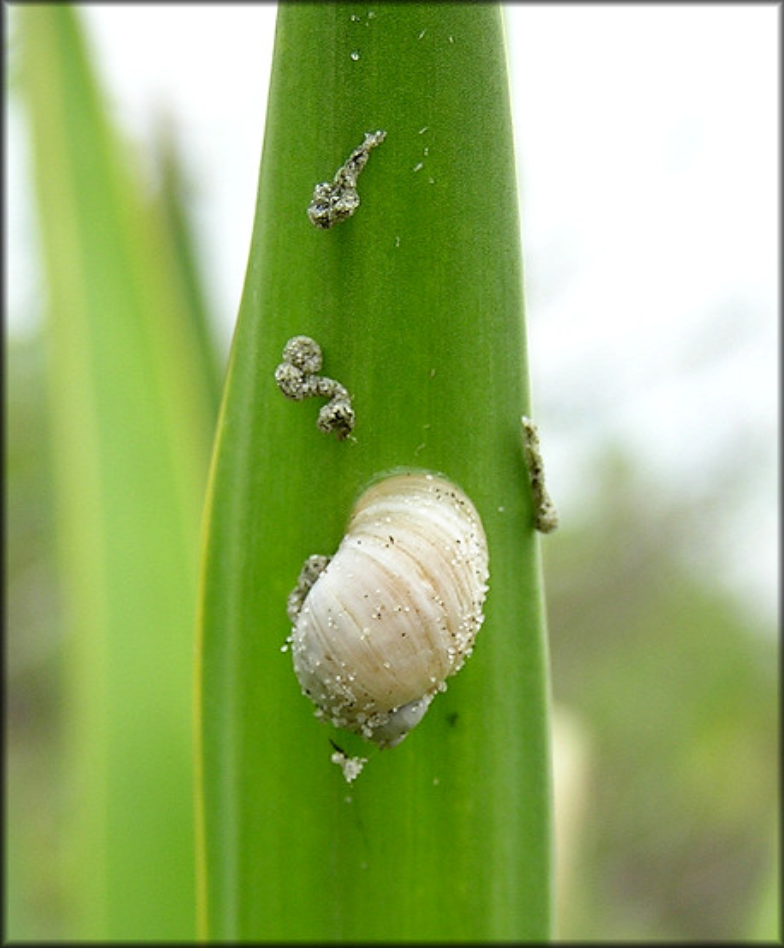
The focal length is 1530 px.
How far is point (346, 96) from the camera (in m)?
0.093
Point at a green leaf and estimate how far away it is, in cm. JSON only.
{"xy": [120, 498], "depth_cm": 16.0}
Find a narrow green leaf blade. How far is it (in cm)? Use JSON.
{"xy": [302, 490], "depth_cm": 10.0}
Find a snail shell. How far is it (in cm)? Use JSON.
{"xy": [392, 606], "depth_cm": 10.5}
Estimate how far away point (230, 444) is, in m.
0.100
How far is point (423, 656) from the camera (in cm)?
10.1
